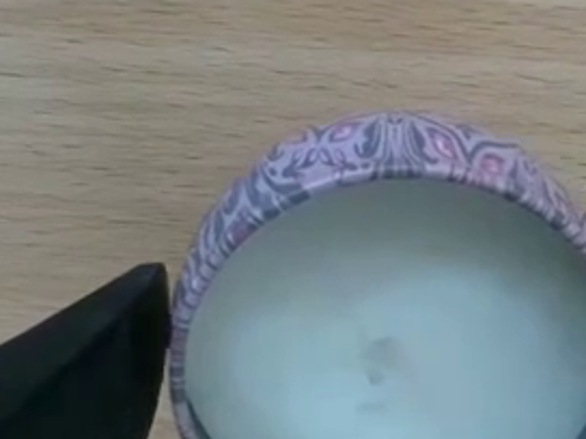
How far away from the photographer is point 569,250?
0.280 ft

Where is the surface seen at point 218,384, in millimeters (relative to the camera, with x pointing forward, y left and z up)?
(95, 10, -22)

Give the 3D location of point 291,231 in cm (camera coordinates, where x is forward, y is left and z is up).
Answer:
(8.7, 0.0, -0.1)

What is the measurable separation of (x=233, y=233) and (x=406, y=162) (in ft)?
0.072

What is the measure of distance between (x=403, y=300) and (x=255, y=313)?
19 millimetres

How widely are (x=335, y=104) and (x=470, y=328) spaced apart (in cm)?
4.5

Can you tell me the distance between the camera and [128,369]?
3.56 inches

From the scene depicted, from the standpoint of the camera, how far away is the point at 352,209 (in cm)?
8.6

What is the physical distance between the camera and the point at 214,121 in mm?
118

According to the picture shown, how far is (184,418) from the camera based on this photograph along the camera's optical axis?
9.4 centimetres

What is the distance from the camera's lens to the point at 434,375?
0.094 meters

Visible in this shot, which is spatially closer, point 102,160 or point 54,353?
point 54,353

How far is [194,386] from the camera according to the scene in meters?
0.095

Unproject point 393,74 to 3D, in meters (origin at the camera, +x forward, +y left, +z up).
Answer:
(0.114, -0.017, 0.024)

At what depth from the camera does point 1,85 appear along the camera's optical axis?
0.118m

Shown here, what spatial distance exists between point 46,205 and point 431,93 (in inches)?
2.72

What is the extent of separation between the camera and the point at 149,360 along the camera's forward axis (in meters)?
0.097

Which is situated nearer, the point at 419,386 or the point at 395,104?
the point at 419,386

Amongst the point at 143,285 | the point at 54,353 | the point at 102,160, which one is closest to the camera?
the point at 54,353

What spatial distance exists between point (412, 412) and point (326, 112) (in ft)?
0.163

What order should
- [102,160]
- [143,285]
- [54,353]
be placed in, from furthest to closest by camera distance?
[102,160], [143,285], [54,353]

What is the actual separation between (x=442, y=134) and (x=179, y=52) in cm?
5.1

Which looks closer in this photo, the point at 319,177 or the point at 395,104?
the point at 319,177
